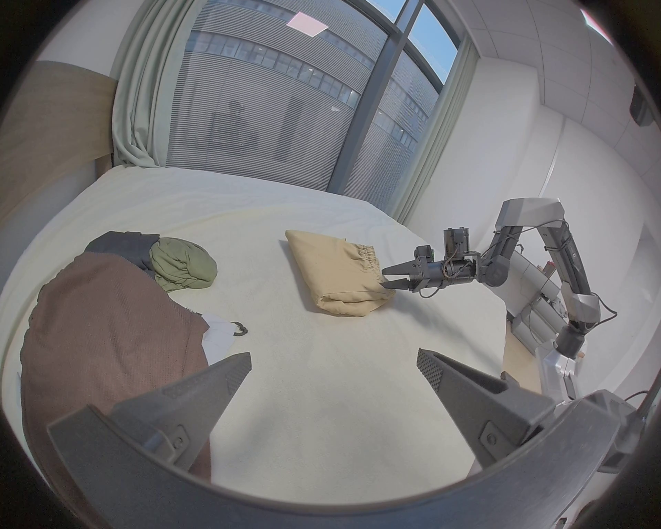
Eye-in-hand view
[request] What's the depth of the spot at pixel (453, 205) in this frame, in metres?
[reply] 1.644m.
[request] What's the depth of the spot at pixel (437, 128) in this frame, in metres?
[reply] 1.384m.
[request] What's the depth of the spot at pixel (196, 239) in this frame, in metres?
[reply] 0.339m.
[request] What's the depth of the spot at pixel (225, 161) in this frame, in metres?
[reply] 0.968m.
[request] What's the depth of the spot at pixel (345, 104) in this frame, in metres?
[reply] 1.111m.
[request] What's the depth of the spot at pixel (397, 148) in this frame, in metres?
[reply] 1.524m.
